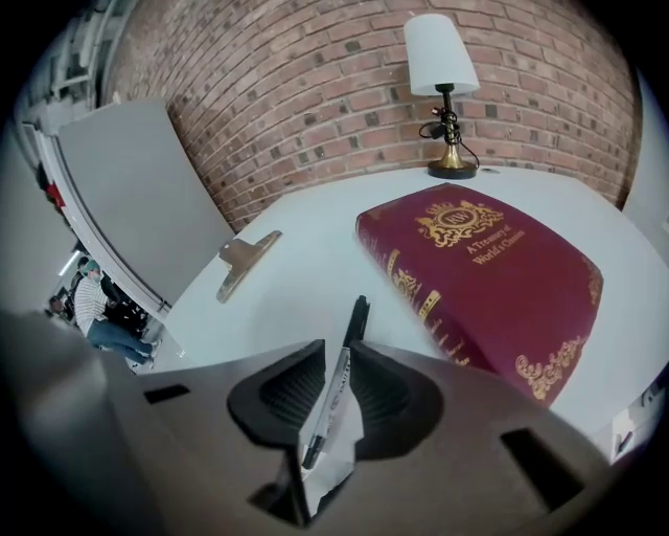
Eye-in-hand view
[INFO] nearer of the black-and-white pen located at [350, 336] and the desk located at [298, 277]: the black-and-white pen
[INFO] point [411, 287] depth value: 10.9 cm
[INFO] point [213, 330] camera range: 18.2 cm
